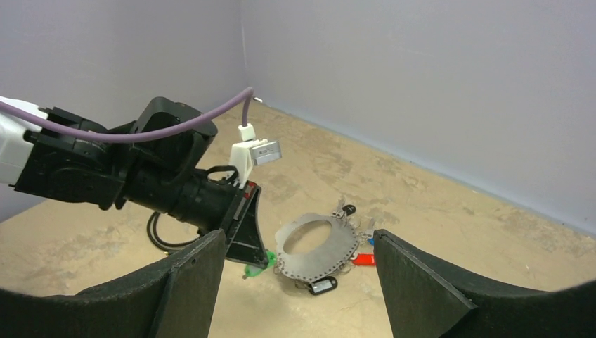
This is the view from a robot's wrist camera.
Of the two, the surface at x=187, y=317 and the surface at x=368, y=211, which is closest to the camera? The surface at x=187, y=317.
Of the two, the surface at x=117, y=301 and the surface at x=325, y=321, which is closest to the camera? The surface at x=117, y=301.
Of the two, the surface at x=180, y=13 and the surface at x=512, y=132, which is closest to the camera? The surface at x=512, y=132.
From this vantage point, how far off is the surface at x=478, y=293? 6.5 cm.
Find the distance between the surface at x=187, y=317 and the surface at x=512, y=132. 67.5 cm.
